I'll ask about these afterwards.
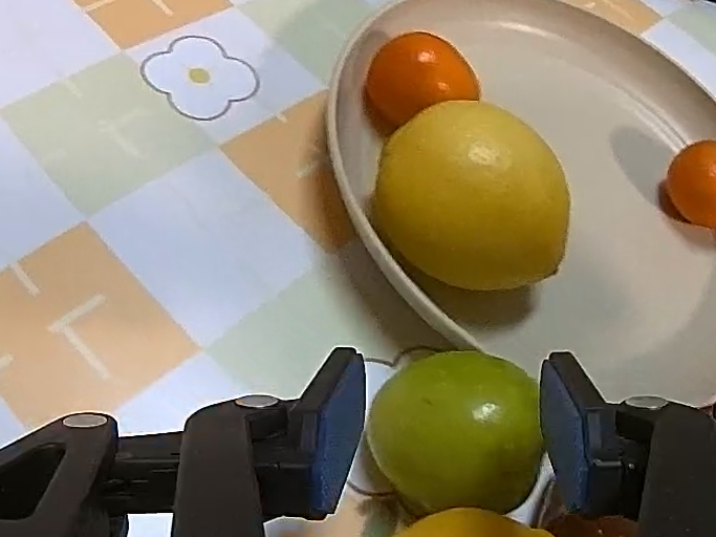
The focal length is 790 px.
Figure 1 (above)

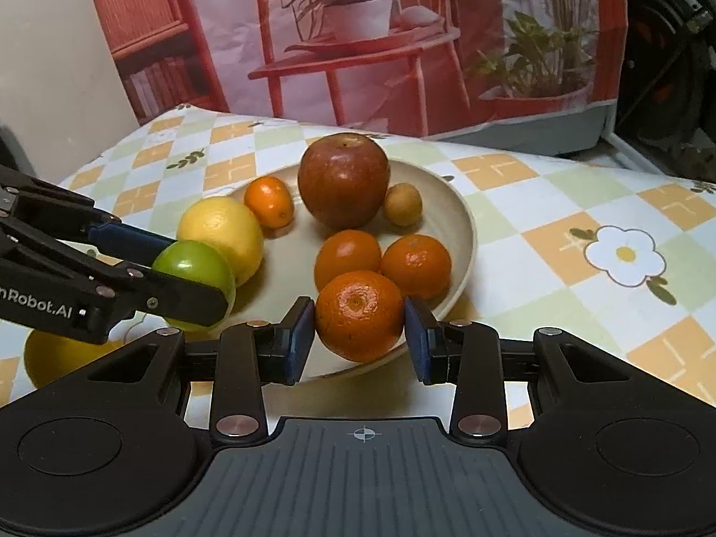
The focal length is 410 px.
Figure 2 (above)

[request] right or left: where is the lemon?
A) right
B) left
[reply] B)
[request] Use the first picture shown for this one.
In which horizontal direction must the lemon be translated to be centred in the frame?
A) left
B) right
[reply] A)
